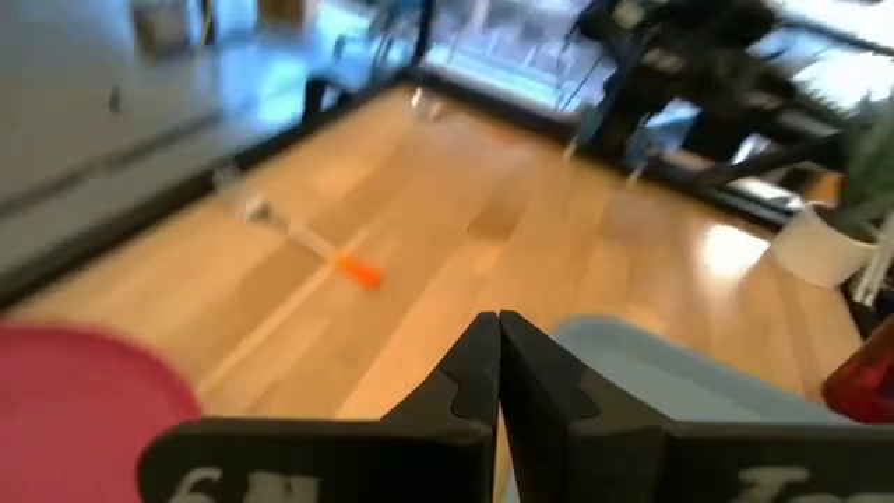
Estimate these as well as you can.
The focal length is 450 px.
how far sideways is the orange handle at 361,271 from the tool tip
Give it in centimetres. A rough figure will do. Say it as you would aloud. -> left by ten centimetres
How far ahead, along the approach direction, is the orange handle at 361,271 from the gripper fingers (centimetres)? A rough figure will do. Say it as you would aloud. -> thirty-one centimetres
